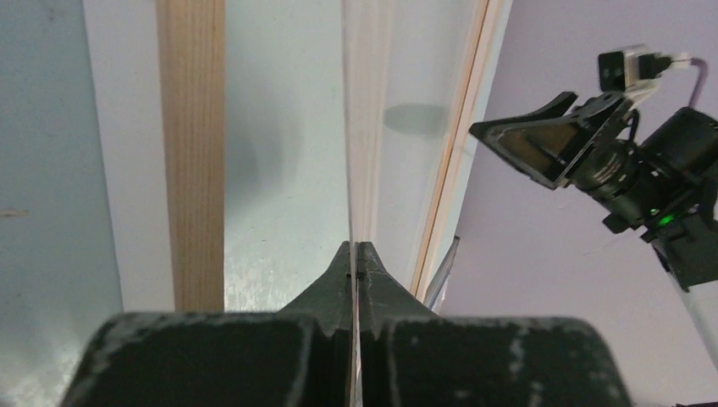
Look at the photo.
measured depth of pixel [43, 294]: 7.4 centimeters
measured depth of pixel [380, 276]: 10.4 centimeters
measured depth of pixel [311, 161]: 15.5 centimeters
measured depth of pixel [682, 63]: 34.1 centimeters
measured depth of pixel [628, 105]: 32.4 centimeters
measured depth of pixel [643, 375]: 71.0 centimeters
